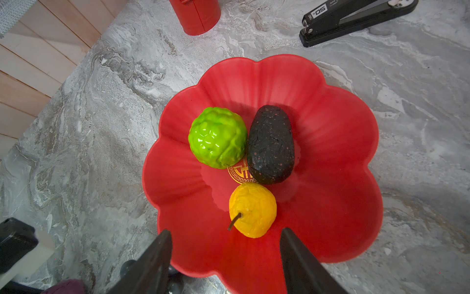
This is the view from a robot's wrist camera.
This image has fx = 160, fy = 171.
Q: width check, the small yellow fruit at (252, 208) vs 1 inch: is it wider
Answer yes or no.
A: yes
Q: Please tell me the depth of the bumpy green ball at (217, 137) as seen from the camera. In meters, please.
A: The depth is 0.177 meters.
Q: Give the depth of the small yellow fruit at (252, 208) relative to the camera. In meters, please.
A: Looks like 0.153 meters.
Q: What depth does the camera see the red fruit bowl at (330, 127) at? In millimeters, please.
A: Roughly 183 millimeters from the viewpoint.
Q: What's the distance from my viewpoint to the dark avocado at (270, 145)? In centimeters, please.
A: Estimated at 16.7 centimeters.
